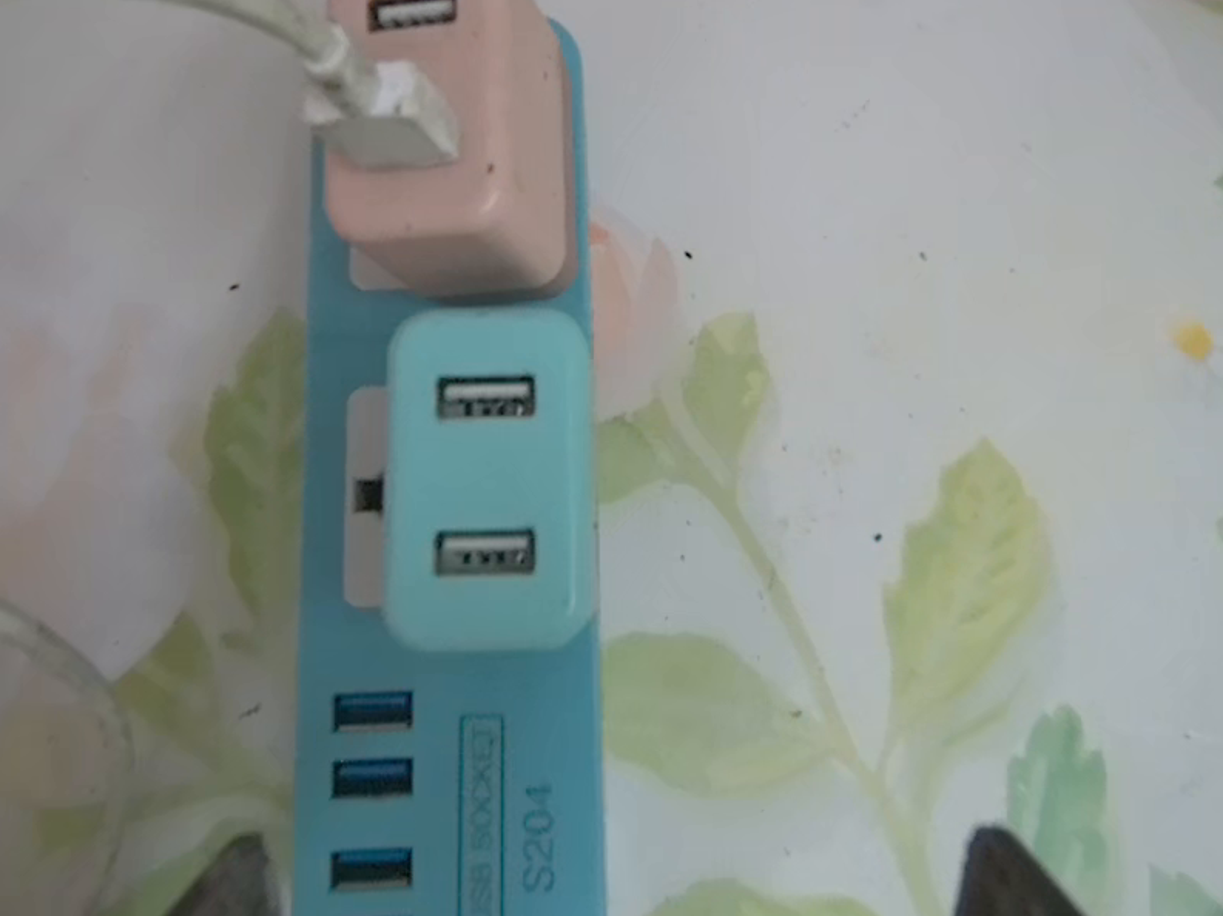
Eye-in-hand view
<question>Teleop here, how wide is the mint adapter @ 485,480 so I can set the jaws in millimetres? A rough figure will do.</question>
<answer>26 mm</answer>
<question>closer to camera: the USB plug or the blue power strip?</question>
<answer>The USB plug</answer>
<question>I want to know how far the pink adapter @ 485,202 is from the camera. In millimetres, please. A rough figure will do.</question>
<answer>135 mm</answer>
